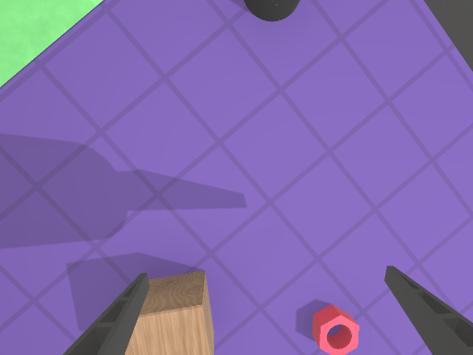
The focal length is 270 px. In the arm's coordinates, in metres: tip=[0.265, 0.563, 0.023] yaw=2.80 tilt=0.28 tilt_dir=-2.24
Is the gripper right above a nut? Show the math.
Nut: at (338, 339)
Spot straight below the gripper: (249, 237)
Gap right in the picture ≈ 0.058 m
Gap up in the picture ≈ -0.073 m
Picture right, in the arm's axes = (cos(yaw), sin(yaw)) = (cos(2.80), sin(2.80)) = (-0.942, 0.335)
Picture up, in the arm's axes = (-sin(yaw), cos(yaw)) = (-0.335, -0.942)
Move = gap right × picture right + gap up × picture up = 0.058 × (-0.942, 0.335) + (-0.073) × (-0.335, -0.942) = (-0.030, 0.088) m
Goal = tip + move = (0.265, 0.563) + (-0.030, 0.088) = (0.235, 0.651) m
Distance to move = √((-0.030)² + 0.088²) = 0.093 m
Lined up (within 0.02 m)? 0.093 ≥ 0.02, so no
